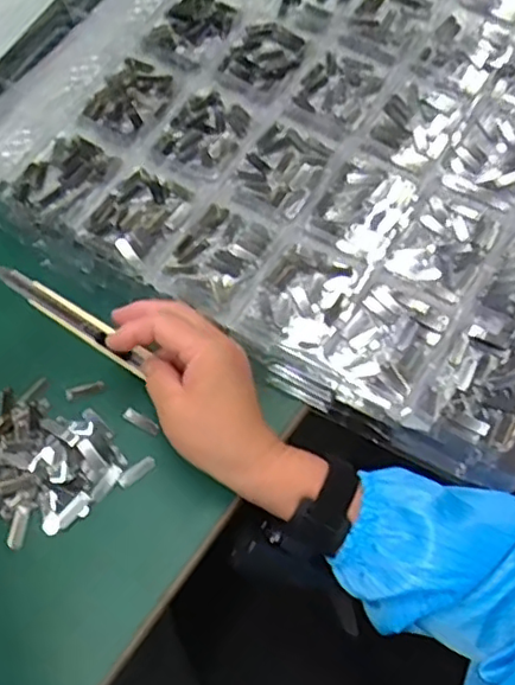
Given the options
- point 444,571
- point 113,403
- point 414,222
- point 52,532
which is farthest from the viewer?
point 414,222

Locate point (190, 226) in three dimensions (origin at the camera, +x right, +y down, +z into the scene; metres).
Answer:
(-0.052, -0.087, 0.550)

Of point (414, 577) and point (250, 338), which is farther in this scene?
point (250, 338)

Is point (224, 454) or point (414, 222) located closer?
point (224, 454)

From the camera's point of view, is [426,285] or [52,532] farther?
[426,285]

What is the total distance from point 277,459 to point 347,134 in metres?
0.29

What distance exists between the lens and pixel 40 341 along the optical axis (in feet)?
1.72

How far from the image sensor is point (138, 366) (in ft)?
1.56

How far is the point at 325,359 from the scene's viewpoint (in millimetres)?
489

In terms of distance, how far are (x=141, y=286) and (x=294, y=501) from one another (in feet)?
0.66

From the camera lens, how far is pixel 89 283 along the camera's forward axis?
0.53 meters

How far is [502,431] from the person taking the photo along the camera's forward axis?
47.6cm

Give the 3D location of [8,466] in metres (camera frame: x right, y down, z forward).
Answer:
(-0.169, 0.085, 0.463)

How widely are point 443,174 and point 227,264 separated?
0.617 ft

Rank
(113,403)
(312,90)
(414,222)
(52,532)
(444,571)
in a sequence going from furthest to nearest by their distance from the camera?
1. (312,90)
2. (414,222)
3. (113,403)
4. (52,532)
5. (444,571)

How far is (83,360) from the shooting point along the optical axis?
1.679 ft

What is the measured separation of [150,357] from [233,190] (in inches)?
6.53

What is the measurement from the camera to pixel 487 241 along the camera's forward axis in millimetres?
552

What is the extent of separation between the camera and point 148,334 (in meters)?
0.44

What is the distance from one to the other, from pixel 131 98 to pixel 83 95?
41mm

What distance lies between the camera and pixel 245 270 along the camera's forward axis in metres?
0.53

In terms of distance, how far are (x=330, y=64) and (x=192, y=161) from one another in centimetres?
15.6

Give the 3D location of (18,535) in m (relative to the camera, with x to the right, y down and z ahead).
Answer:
(-0.158, 0.127, 0.444)
